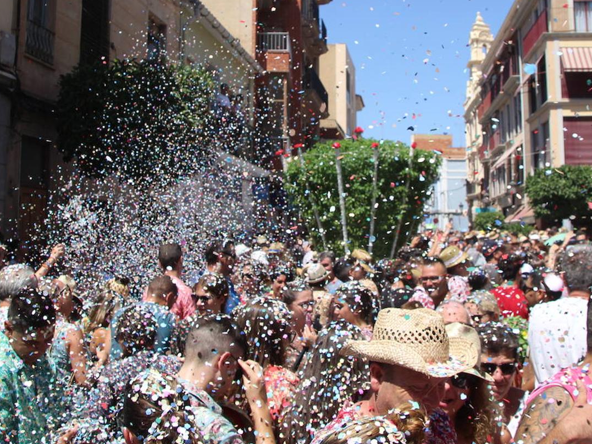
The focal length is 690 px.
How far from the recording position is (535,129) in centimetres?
3110

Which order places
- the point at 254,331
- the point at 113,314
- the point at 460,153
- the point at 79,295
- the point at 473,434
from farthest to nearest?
the point at 460,153 → the point at 79,295 → the point at 113,314 → the point at 254,331 → the point at 473,434

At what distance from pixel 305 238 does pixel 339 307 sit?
45.5 ft

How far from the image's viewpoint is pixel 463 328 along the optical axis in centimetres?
303

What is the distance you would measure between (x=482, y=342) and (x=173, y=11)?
14272mm

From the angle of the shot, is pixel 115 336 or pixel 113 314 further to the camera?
pixel 113 314

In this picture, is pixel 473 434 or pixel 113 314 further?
pixel 113 314

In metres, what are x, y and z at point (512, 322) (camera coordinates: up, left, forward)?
(-0.68, -1.45, 4.61)

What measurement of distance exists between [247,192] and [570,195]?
36.8 ft

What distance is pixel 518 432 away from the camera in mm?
2302

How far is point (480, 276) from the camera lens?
5978mm

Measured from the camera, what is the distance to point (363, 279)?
5.95 meters

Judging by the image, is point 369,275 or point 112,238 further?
point 112,238

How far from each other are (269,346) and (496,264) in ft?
18.9

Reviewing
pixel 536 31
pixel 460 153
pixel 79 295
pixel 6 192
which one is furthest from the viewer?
pixel 460 153

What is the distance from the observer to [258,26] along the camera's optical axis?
22768 millimetres

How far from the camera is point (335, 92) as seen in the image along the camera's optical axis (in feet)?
133

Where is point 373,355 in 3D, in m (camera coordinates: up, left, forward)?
(-0.42, -0.24, 2.17)

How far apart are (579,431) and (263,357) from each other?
1551mm

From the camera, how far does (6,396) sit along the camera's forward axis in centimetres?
273

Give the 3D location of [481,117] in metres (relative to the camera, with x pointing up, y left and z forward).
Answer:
(7.11, -12.64, 46.77)

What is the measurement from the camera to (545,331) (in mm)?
3754

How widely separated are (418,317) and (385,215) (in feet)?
43.1
